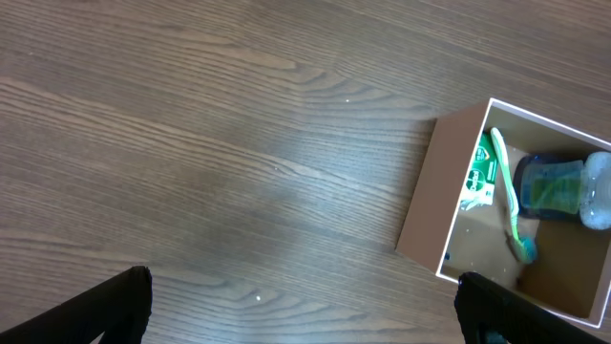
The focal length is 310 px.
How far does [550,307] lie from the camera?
353mm

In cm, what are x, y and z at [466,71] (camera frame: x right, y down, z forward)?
(21.6, -13.8, 41.7)

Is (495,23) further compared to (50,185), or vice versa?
(495,23)

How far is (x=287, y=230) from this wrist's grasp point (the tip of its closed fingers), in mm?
295

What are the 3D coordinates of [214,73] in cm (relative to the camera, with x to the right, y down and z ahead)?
(-11.4, -12.4, 38.3)

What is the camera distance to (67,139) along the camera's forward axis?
364 mm

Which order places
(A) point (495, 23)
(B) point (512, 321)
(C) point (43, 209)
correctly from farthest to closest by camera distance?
1. (A) point (495, 23)
2. (C) point (43, 209)
3. (B) point (512, 321)

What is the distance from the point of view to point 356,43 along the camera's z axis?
15.84 inches

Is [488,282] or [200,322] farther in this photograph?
[200,322]

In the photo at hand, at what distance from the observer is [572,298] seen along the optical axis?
347 mm

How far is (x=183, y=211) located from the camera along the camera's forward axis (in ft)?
1.23

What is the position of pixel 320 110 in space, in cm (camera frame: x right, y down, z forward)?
(1.7, -7.9, 39.5)

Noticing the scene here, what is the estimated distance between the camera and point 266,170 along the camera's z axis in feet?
1.27

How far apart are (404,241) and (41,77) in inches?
18.81

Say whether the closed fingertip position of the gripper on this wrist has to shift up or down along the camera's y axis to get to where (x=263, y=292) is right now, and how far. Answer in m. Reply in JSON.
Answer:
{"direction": "down", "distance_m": 0.114}

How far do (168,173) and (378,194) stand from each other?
0.861ft

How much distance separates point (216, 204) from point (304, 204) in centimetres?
10.8

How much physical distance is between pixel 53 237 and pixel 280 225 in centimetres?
26.5

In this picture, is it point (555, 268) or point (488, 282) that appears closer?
point (488, 282)

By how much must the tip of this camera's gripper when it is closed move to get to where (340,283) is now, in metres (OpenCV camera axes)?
(0.044, 0.106, 0.297)

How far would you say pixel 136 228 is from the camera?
0.37 m

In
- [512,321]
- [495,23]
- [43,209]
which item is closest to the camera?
[512,321]

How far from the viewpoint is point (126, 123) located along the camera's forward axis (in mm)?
371

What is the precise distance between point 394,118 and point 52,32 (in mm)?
431

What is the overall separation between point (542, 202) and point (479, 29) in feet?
0.79

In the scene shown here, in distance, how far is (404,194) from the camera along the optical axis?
1.323ft

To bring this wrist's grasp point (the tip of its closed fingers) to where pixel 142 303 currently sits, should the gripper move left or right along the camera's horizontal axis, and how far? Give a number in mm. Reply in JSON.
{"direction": "left", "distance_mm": 47}
